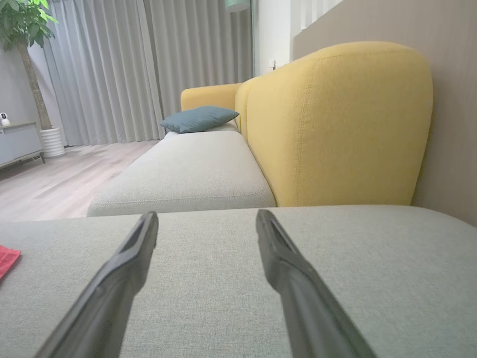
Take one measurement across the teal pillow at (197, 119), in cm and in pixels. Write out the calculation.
Physical size ~ 51.9 cm
Endpoints: (166, 127), (234, 111)
Size in pixels = sqrt((234 - 166)**2 + (127 - 111)**2) = 70 px
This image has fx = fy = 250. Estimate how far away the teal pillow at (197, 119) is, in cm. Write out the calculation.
Distance = focal length * physical size / size in pixels = 250 * 51.9 / 70 = 185.4 cm
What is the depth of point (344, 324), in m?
0.065
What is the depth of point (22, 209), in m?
1.652
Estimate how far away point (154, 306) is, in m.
0.275
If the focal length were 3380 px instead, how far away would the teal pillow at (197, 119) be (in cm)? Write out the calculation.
Distance = focal length * physical size / size in pixels = 3380 * 51.9 / 70 = 2506.0 cm
